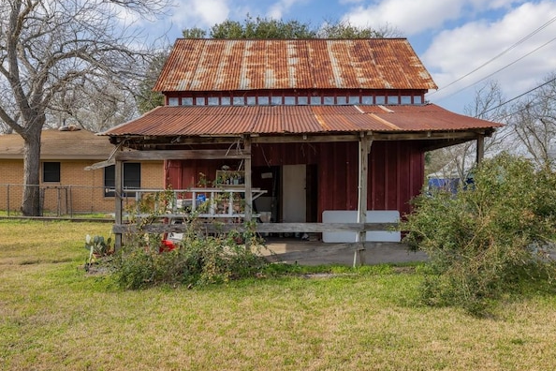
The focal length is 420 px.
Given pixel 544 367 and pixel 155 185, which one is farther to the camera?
pixel 155 185

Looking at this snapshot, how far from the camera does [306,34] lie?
82.0 ft

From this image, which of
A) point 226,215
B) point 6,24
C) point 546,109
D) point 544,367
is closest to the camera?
point 544,367

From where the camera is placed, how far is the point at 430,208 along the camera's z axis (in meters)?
6.77

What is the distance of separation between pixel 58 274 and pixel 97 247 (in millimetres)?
769

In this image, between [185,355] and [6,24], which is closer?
[185,355]

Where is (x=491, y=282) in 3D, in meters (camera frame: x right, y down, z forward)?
(3.03, 1.37, 5.89)

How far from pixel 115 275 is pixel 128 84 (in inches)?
403

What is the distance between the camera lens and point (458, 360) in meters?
4.04

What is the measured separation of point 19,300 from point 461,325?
5.92m

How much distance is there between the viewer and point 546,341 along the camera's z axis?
14.6 feet

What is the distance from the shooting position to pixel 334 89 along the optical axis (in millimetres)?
11028

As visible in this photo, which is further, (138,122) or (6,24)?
(6,24)

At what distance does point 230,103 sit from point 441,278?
7170mm

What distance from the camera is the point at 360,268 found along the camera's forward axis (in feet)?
25.0

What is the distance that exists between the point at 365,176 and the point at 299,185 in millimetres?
4054

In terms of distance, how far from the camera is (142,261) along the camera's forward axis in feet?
21.9

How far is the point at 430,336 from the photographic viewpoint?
4585mm

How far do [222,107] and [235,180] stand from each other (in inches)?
87.3

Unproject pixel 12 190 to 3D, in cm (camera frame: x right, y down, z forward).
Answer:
(-1119, 21, 1781)

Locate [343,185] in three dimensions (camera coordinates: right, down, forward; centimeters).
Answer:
(163, -1, 1030)

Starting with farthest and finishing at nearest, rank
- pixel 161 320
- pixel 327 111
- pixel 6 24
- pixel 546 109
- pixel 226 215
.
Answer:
pixel 546 109
pixel 6 24
pixel 327 111
pixel 226 215
pixel 161 320

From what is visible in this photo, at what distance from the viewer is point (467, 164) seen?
27.5 m
